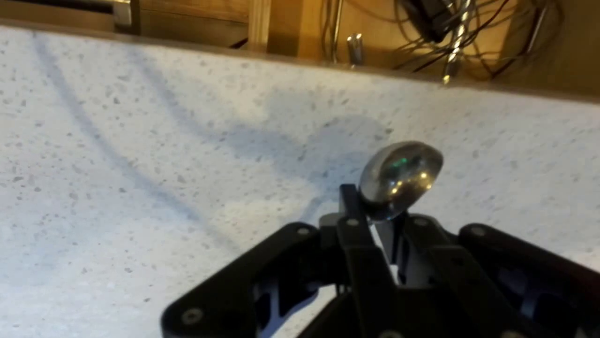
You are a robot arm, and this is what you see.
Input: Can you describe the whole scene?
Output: A dark mechanical gripper reaches in from the bottom and holds a shiny, rounded metal piece. Beneath it is a pale speckled surface with soft shadows across it. Along the top edge there is an open wooden space containing metal items and thin dark wires or rods.
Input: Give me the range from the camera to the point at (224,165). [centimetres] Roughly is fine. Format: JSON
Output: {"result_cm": 18}
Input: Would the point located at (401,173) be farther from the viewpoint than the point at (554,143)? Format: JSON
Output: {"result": false}
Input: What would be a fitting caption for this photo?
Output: A black gripper holds a shiny, rounded metal object over a speckled pale counter.
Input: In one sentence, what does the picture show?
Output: It shows a close view of black gripper fingers grasping a curved, reflective metal item above a light speckled worktop, with a wooden compartment of metal odds and ends at the top.
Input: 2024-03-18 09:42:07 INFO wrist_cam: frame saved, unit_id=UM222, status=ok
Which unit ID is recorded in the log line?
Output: The recorded unit ID is UM222.
